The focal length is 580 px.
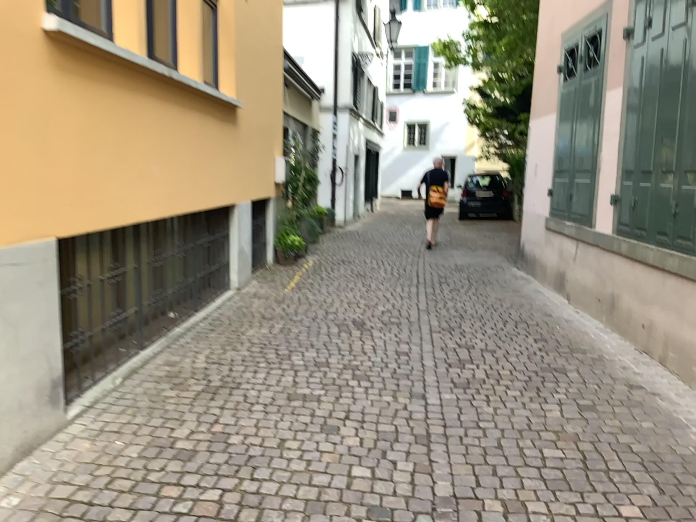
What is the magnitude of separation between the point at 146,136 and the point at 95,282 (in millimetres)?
1115

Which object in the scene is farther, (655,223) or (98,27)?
(655,223)

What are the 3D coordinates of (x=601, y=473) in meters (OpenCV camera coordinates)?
(1.24, 1.02, 2.79)

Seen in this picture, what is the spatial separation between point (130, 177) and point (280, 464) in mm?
2122

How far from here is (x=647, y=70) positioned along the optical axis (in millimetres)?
4570

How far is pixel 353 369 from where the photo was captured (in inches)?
163

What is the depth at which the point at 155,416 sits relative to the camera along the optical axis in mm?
3273

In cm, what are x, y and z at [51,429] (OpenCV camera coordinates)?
(-148, 86, 295)

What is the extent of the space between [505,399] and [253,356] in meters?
1.83

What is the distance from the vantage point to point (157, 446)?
2936mm

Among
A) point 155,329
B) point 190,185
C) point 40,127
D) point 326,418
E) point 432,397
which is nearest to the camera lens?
point 40,127

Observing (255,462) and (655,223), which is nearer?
(255,462)

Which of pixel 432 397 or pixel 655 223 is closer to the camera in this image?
pixel 432 397

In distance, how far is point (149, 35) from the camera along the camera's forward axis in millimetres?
4105

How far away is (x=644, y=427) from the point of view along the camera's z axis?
3271 mm

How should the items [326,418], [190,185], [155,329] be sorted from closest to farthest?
[326,418]
[155,329]
[190,185]

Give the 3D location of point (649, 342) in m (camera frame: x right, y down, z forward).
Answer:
(2.34, 0.62, 4.41)

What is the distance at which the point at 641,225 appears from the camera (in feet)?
15.2

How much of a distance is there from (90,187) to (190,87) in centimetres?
185

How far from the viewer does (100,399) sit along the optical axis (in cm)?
346

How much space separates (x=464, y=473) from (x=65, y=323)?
2.29 metres

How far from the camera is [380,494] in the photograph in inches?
102

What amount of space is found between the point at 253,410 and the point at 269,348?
1153 millimetres
